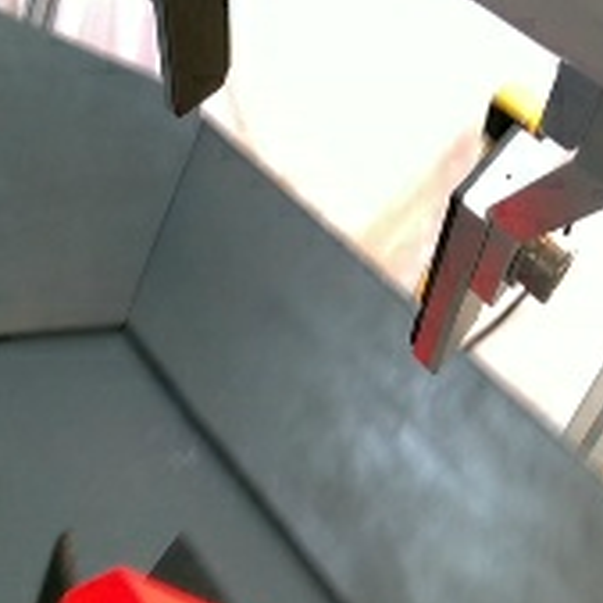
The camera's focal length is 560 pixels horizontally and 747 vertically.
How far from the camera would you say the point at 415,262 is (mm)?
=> 634 mm.
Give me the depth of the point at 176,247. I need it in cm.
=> 57.4 cm.
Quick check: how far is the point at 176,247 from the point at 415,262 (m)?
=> 0.263 m.
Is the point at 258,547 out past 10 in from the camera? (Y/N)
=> Y.
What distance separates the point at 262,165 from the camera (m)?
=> 0.617 m.
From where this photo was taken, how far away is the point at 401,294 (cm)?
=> 54.2 cm.
